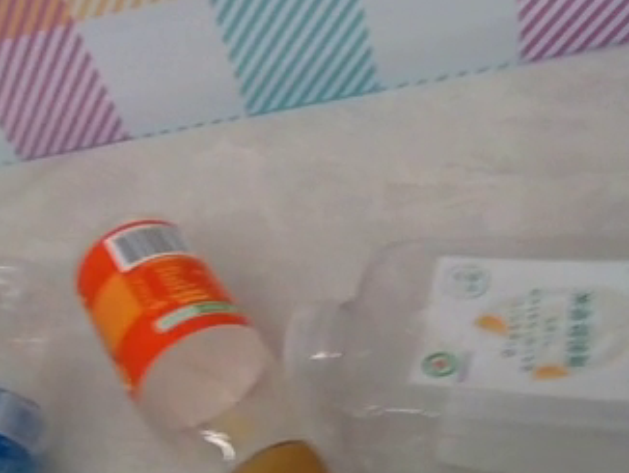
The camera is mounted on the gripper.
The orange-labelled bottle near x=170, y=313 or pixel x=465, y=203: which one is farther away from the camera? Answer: Pixel x=465, y=203 is the farther one.
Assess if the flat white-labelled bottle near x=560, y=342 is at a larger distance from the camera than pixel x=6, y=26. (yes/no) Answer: No.
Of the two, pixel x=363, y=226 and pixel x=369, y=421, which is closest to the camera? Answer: Closer: pixel x=369, y=421
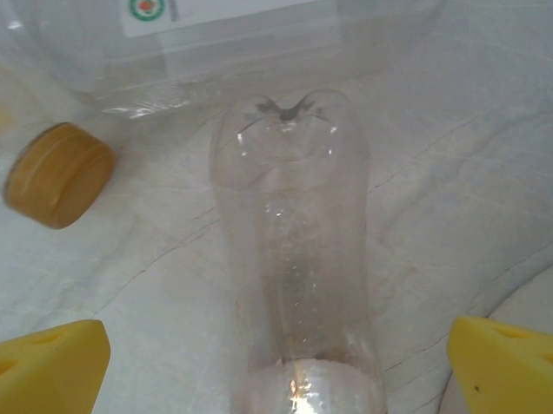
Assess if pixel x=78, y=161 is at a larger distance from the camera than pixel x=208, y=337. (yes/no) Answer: No.
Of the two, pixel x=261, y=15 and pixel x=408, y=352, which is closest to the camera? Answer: Closer: pixel x=261, y=15
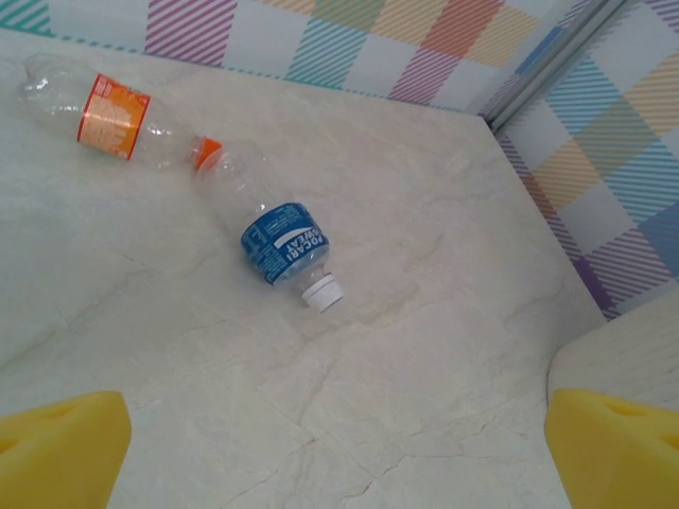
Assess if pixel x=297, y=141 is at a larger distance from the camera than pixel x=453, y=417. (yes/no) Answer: Yes.
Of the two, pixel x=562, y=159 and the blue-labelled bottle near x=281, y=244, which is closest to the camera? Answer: Closer: the blue-labelled bottle near x=281, y=244
